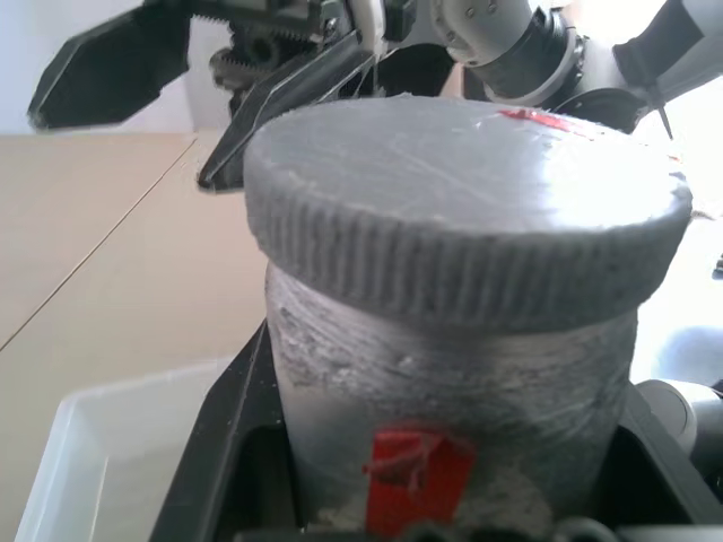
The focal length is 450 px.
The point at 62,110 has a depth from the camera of 12.5cm.
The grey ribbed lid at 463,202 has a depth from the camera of 5.3cm.
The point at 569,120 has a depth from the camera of 7.4cm.
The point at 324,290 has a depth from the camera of 5.7cm.
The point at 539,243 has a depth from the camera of 4.8cm.
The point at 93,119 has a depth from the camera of 13.4cm.
